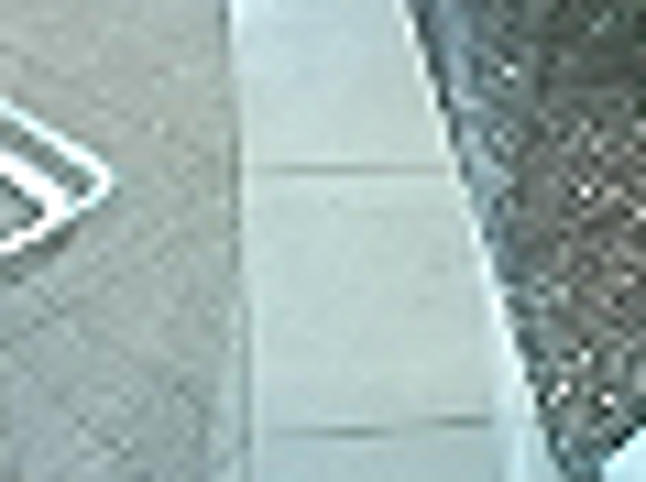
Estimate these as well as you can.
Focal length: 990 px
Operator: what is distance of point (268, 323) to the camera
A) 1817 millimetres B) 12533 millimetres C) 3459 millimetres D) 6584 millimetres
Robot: A
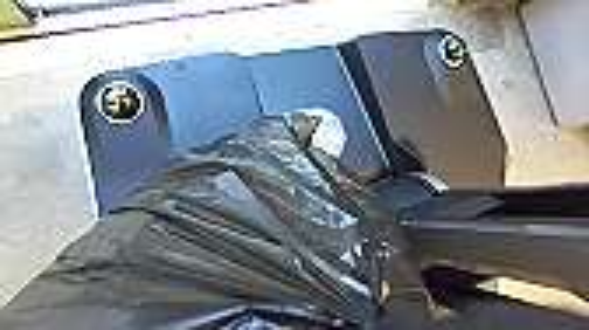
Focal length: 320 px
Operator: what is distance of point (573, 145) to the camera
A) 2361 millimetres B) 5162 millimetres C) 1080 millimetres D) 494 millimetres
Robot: C
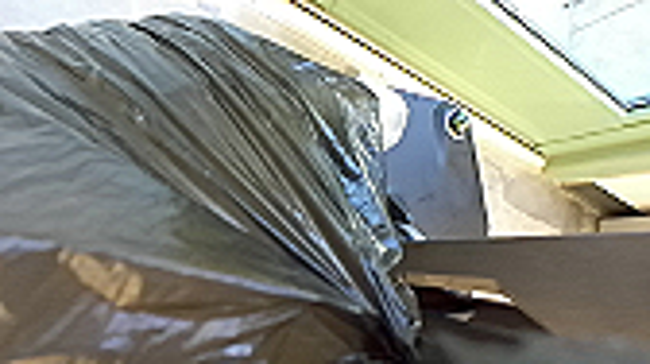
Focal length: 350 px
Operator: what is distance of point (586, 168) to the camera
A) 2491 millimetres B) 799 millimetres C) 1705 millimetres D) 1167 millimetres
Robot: D
